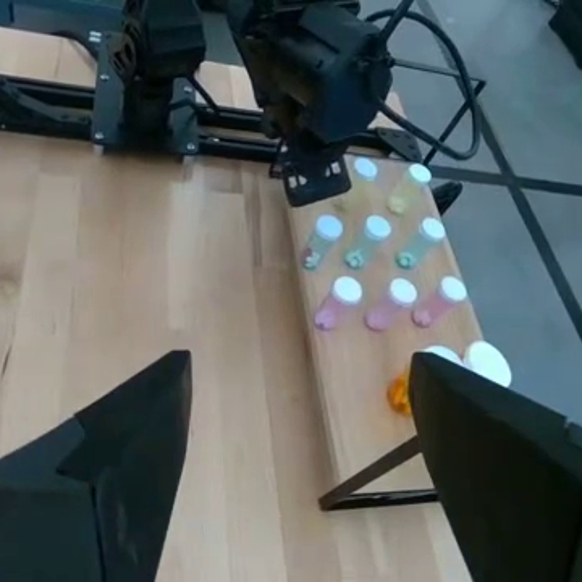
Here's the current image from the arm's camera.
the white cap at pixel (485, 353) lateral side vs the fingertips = Right.
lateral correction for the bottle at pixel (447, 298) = Right.
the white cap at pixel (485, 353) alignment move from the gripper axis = Right: 20 cm, then down: 16 cm.
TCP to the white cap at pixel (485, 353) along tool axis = 31 cm.
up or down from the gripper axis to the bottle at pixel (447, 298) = Down.
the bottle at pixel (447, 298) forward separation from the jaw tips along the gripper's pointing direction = 37 cm.
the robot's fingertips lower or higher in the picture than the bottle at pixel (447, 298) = Lower.
